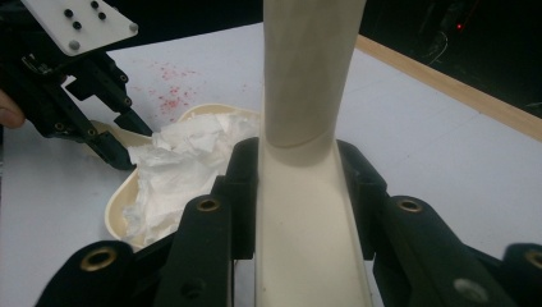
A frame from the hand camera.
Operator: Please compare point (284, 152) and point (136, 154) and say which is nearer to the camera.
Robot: point (284, 152)
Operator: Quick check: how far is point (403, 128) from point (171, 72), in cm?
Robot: 31.1 cm
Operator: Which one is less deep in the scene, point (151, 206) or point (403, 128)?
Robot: point (151, 206)
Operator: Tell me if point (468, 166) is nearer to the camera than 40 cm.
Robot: yes
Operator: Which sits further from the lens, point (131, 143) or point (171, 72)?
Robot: point (171, 72)
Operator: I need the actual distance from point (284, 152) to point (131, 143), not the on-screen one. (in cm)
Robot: 22.3 cm
